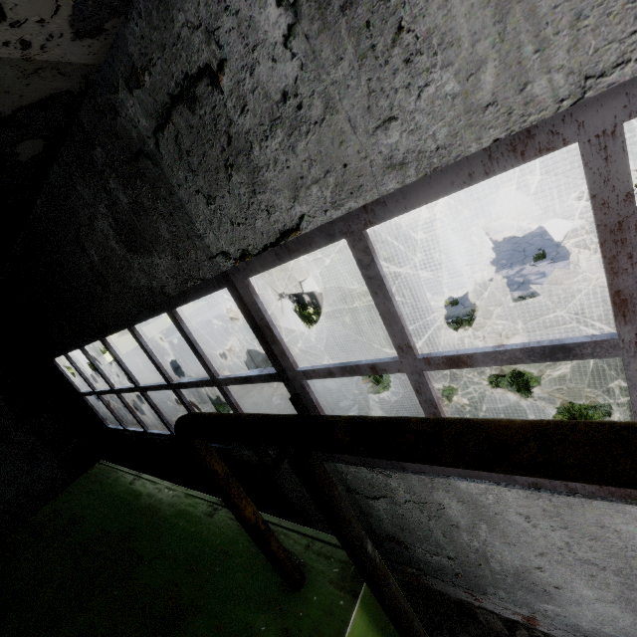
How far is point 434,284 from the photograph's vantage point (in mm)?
14875

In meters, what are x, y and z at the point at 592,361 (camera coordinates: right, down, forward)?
(5.83, 0.92, 6.78)

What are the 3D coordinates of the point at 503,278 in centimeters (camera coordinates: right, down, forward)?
(706, -154, 1218)

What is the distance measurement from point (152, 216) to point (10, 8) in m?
1.52

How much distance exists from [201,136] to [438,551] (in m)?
4.70

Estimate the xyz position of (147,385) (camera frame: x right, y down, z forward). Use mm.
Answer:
(-2998, 1180, 5594)

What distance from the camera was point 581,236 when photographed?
40.3 ft

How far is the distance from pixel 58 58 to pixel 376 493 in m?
4.74

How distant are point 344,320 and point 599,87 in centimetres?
1476

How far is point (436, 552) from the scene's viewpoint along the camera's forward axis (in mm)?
3611

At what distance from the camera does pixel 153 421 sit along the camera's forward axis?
14125 millimetres

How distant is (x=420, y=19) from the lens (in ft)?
4.74

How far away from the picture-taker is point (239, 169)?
2.33 m

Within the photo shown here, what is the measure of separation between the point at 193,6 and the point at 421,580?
6.08 meters

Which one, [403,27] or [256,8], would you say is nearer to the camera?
[403,27]

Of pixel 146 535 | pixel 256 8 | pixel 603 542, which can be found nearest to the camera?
pixel 256 8

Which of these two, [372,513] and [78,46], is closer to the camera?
[78,46]

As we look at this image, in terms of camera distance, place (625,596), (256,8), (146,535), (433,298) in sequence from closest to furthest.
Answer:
(256,8), (625,596), (146,535), (433,298)

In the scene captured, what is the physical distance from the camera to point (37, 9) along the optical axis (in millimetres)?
1845

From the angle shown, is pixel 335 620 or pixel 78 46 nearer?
pixel 335 620

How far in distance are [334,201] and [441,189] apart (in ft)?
2.16

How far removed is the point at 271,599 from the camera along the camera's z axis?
2.26 m

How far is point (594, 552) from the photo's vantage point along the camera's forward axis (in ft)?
8.16
